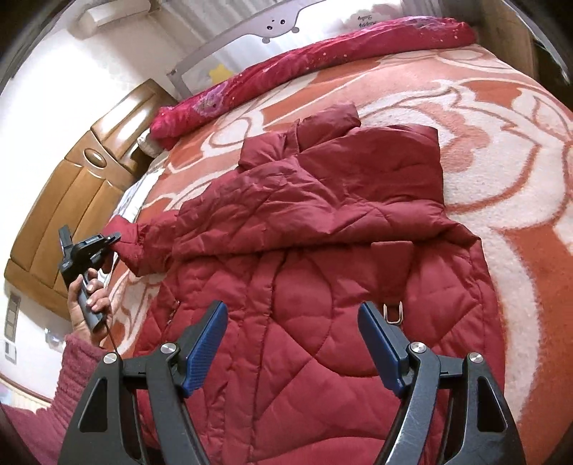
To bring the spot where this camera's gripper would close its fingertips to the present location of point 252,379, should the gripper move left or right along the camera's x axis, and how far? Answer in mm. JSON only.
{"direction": "left", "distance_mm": 36}

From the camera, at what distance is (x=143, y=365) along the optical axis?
0.207 ft

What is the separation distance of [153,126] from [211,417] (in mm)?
1430

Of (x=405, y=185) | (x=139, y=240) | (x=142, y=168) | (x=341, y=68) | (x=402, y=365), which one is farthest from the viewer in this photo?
(x=142, y=168)

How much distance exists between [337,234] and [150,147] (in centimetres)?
140.3

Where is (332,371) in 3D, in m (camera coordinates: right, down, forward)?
(0.034, 0.101, 0.156)

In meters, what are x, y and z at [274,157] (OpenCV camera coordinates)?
(-0.028, -0.161, 0.380)

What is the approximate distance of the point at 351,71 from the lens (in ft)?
1.838

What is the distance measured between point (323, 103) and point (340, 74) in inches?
9.72

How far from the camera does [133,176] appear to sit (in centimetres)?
106.9

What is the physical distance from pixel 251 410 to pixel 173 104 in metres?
1.993

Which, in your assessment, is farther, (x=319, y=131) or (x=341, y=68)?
(x=341, y=68)

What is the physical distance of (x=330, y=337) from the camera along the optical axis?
17.3cm

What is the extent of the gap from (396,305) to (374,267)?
4.0cm

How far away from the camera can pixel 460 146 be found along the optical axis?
24.1 centimetres

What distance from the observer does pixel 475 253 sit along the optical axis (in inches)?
5.63

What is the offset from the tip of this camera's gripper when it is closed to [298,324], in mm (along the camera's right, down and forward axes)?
(6, 35, 63)

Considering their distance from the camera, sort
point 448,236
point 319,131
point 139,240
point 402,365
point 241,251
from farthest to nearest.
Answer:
point 139,240, point 319,131, point 241,251, point 448,236, point 402,365

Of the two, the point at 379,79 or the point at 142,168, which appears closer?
the point at 379,79

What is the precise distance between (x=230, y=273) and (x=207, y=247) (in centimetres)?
6.5

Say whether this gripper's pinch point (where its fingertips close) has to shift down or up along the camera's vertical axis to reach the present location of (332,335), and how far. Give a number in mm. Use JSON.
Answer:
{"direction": "down", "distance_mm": 39}

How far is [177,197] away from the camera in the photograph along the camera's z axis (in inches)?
23.91

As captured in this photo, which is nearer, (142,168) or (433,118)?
(433,118)

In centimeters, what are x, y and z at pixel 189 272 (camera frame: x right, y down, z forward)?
(-15.1, 4.0, 30.6)

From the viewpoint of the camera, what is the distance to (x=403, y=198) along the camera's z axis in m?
0.208

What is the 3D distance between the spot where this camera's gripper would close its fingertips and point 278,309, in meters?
0.085

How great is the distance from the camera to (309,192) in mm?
261
